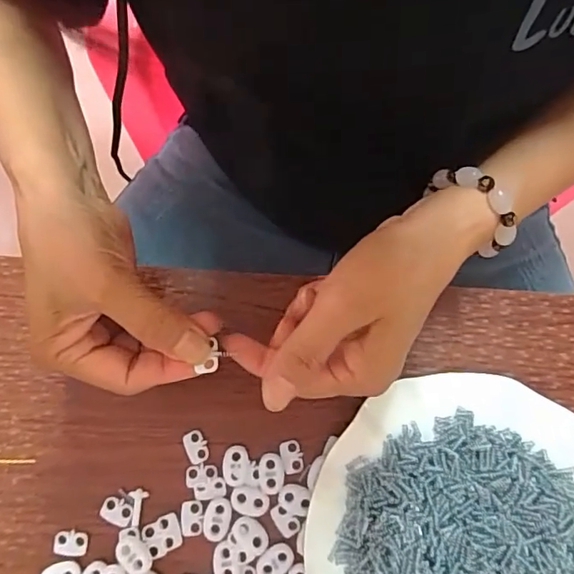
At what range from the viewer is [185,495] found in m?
0.318

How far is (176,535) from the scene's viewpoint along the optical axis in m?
0.313

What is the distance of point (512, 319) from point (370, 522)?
0.161 m

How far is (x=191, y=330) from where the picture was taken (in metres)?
0.261

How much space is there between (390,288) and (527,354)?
0.522 feet

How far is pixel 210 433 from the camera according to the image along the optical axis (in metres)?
0.325

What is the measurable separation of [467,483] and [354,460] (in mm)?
66

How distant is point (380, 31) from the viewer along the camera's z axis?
36.1 centimetres

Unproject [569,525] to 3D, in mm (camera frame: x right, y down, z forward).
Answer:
(159, 133, 291)

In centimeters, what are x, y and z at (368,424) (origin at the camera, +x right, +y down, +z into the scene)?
(4.9, 8.1, 30.6)

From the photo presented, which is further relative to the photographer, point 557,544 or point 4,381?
point 4,381

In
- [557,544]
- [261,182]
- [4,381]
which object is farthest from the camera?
[261,182]

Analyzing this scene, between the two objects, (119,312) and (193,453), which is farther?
(193,453)

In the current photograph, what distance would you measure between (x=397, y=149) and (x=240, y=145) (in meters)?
0.136

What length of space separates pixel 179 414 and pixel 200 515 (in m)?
0.059

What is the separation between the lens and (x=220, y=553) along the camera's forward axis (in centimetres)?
30.7

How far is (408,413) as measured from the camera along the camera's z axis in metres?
0.310

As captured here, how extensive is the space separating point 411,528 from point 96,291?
21.0 cm

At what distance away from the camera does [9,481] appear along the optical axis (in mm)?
323

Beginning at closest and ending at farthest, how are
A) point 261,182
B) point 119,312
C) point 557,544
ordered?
point 119,312 < point 557,544 < point 261,182

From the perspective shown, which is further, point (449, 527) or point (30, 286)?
point (449, 527)

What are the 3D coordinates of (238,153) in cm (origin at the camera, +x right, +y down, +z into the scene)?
(-4.2, -11.5, 42.9)

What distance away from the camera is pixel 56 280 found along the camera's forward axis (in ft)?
0.807
